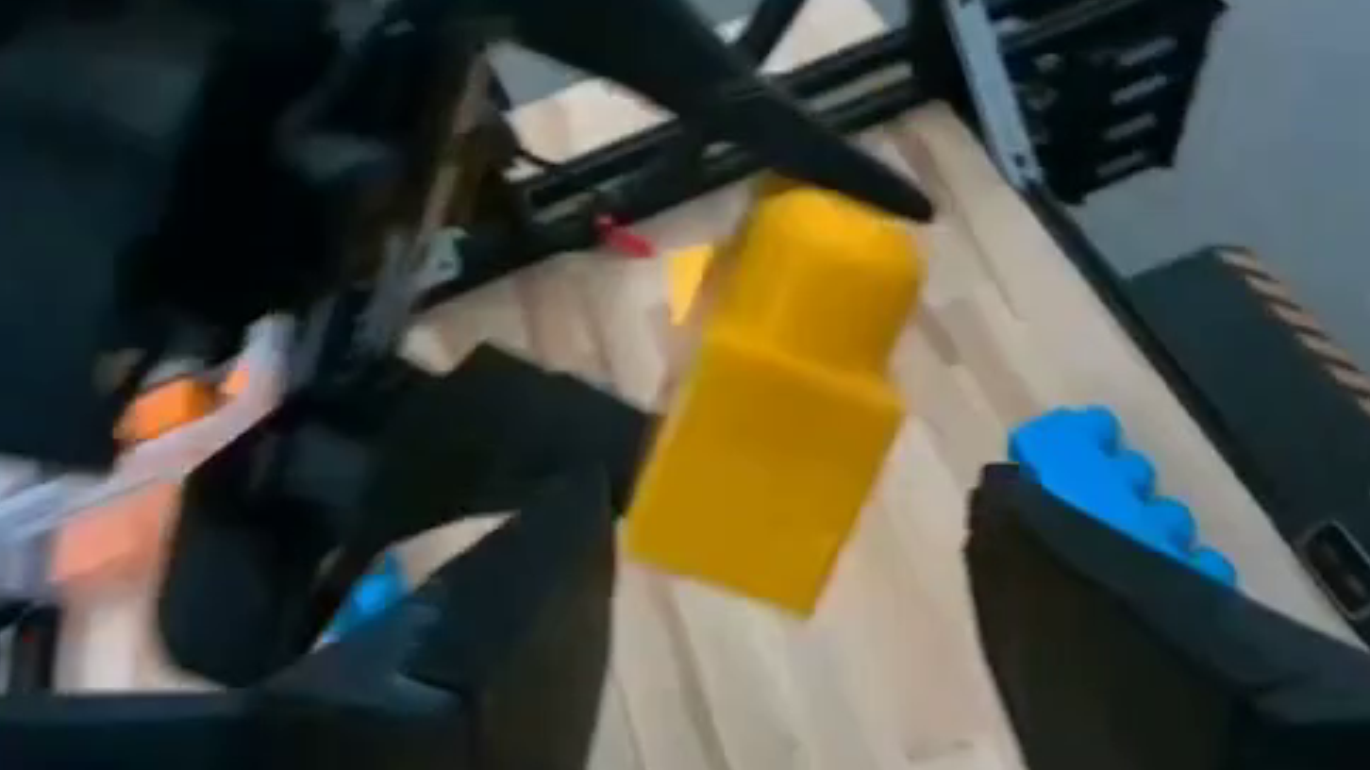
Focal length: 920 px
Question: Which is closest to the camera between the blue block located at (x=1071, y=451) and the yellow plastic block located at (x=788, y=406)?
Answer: That would be the yellow plastic block.

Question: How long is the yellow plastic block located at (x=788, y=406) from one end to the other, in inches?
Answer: 2.3 in, roughly.

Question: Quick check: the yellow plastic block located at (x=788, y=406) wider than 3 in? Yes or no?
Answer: No.

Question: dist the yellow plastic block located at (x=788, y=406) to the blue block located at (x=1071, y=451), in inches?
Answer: They're about 16.7 in apart.

